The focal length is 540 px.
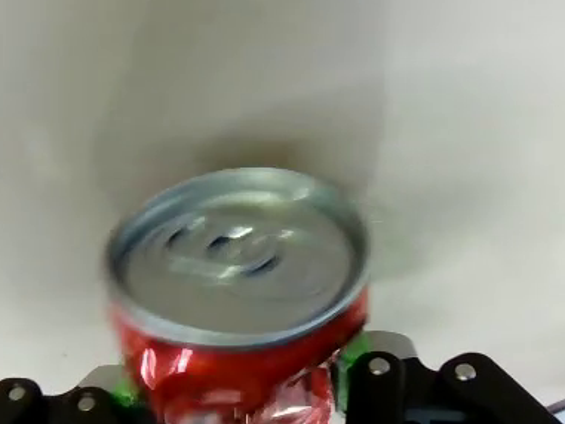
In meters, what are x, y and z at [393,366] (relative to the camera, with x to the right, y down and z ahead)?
(0.024, 0.033, 0.111)

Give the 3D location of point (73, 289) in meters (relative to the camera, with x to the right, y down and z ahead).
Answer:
(-0.060, 0.023, 0.147)

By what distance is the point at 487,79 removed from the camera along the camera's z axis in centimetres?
12.2

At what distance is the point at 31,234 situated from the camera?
5.23 inches

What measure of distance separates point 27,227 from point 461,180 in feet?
0.384

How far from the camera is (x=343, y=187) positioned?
5.38 inches

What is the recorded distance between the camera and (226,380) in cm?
10.3

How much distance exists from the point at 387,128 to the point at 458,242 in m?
0.049

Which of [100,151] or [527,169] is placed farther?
[527,169]

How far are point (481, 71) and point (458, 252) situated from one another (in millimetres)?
60

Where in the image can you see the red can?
(240, 306)

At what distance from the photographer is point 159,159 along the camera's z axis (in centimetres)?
12.4

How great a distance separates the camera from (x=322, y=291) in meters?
0.103

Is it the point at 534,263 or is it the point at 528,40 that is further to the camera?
the point at 534,263

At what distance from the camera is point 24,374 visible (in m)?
0.171

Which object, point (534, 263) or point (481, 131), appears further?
point (534, 263)

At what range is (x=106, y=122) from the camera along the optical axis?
0.380ft

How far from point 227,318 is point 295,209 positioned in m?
0.031
